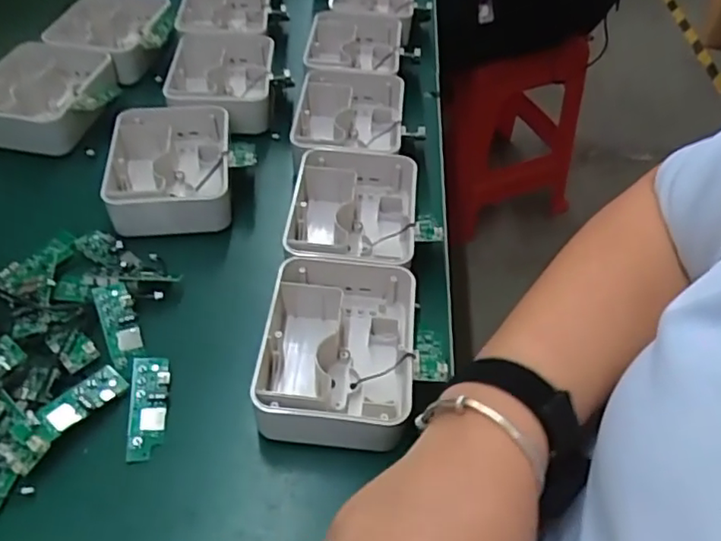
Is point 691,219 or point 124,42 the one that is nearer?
point 691,219

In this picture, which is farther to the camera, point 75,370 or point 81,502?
point 75,370

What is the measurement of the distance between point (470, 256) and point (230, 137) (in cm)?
96.1

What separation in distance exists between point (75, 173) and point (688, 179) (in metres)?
0.508

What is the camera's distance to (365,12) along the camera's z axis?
2.210ft

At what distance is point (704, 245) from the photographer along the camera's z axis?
0.313 m

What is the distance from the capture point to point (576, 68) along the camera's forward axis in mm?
1153

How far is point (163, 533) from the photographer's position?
13.62 inches

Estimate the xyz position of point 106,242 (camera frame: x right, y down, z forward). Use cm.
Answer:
(-20.3, -2.3, 48.1)

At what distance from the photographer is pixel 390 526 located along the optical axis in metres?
0.242

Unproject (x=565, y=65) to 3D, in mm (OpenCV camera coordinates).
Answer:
(395, -395, 1156)

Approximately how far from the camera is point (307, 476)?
37.7 cm

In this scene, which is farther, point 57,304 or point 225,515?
point 57,304

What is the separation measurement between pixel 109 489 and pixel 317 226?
0.275 metres

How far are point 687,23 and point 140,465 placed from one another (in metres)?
2.386

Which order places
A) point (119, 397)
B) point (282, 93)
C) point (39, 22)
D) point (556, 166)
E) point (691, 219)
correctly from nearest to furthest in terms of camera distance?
point (691, 219)
point (119, 397)
point (282, 93)
point (39, 22)
point (556, 166)

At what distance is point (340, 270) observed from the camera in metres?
0.444

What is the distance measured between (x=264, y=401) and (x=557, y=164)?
3.806ft

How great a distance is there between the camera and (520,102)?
1363 millimetres

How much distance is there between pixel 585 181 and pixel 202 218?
1320mm

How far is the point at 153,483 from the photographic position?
366 mm

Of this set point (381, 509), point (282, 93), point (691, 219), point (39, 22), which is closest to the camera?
point (381, 509)

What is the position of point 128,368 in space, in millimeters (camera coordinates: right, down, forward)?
(-160, 68, 412)
